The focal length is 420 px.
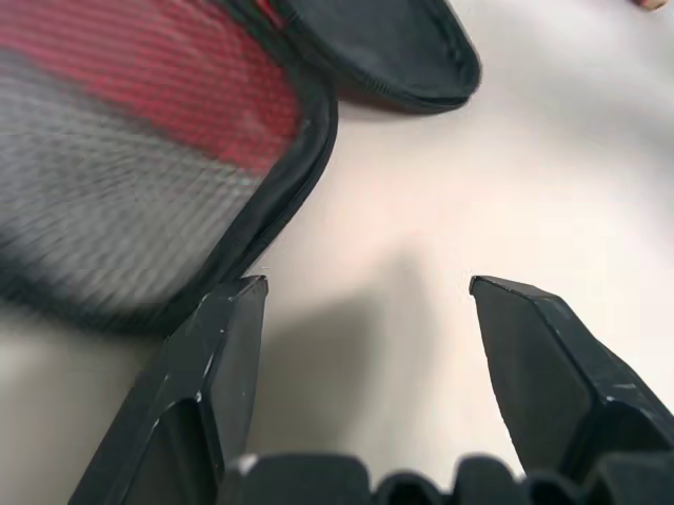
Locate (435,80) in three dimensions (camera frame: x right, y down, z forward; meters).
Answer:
(0.046, -0.081, 0.191)

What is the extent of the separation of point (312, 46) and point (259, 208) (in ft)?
0.248

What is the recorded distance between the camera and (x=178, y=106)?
137 millimetres

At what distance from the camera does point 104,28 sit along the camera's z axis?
128mm

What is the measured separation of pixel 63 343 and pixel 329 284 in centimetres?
7.1

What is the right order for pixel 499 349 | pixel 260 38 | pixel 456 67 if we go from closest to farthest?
pixel 499 349 → pixel 260 38 → pixel 456 67

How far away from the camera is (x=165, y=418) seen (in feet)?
0.191

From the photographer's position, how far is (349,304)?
0.128 metres

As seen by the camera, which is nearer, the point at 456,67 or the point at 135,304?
the point at 135,304

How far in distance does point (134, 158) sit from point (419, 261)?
0.098 m

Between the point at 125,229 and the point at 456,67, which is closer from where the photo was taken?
the point at 125,229

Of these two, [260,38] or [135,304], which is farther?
[260,38]

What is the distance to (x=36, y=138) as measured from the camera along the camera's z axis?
0.383ft

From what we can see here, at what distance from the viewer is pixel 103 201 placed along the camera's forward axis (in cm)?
11.6

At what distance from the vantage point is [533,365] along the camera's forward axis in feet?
0.244

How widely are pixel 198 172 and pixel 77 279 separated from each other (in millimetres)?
49

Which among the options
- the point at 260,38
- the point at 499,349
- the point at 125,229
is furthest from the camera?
the point at 260,38

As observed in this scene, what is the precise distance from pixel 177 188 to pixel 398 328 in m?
0.081

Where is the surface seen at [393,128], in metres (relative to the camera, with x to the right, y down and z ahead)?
(0.025, -0.056, 0.183)

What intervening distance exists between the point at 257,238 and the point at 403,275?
0.051 meters

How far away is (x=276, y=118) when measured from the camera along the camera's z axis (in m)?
0.149

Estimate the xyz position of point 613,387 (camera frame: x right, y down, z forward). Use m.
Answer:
(0.041, 0.019, 0.061)

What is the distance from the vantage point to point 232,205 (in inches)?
5.15
